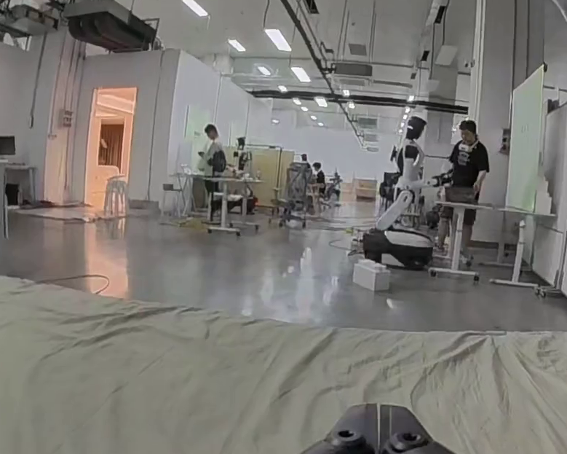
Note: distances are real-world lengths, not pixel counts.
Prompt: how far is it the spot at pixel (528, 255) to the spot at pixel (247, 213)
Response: 4.62 m

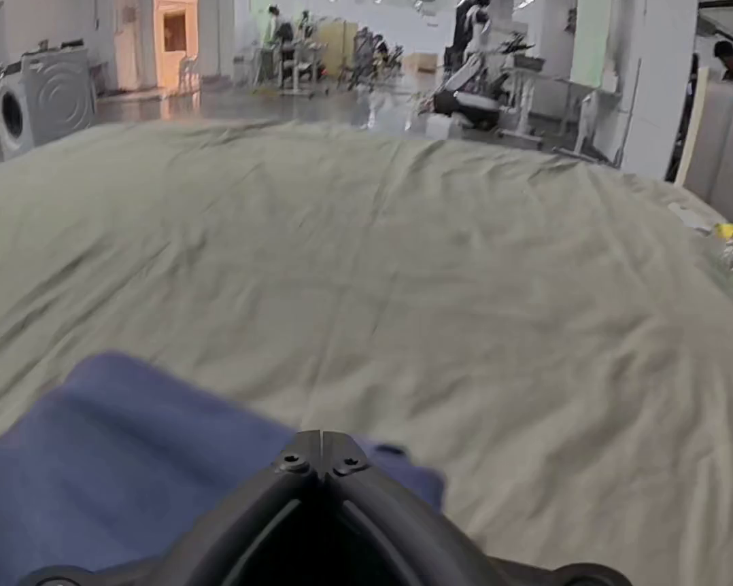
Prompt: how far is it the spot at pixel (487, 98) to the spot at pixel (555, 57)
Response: 1.94 m

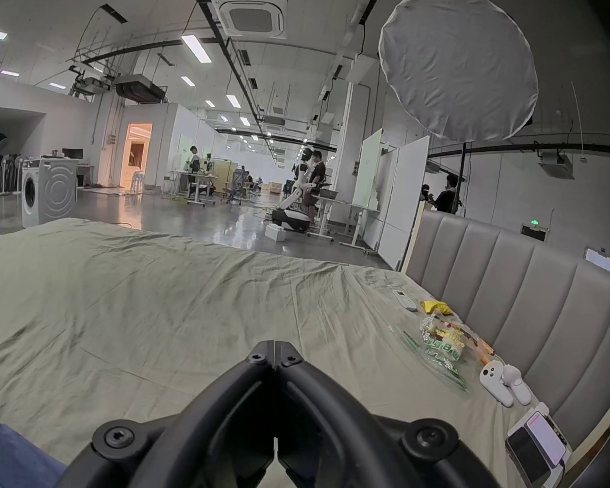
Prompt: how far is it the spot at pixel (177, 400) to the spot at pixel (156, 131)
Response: 7.88 m

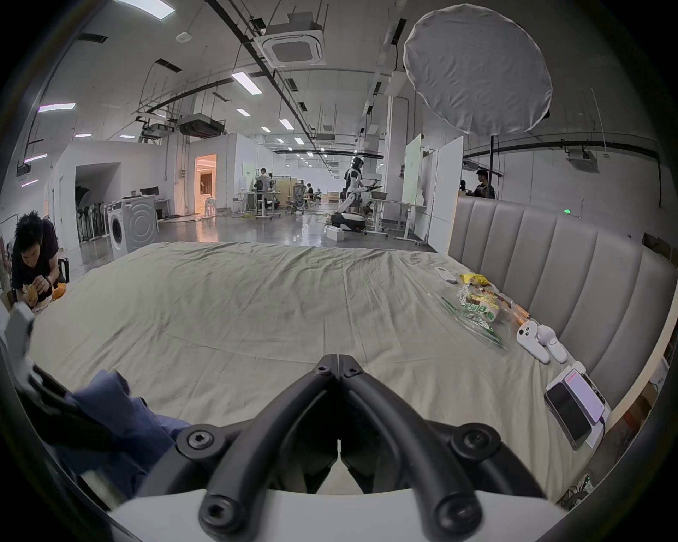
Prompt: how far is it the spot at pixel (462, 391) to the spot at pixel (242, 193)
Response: 7.39 m

